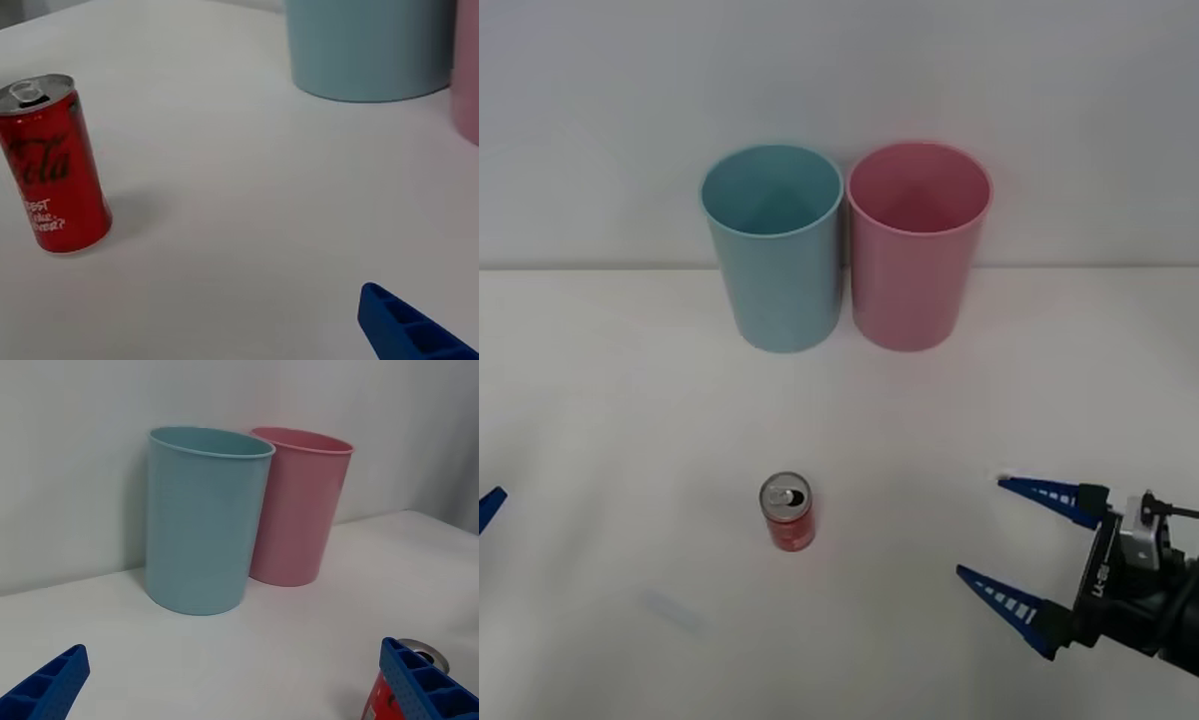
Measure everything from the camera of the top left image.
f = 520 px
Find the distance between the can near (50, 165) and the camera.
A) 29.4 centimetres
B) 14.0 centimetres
A)
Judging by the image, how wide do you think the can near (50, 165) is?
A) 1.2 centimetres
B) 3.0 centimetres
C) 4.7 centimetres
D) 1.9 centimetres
C)
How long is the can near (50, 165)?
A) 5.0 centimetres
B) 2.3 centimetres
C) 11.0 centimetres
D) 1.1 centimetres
C)
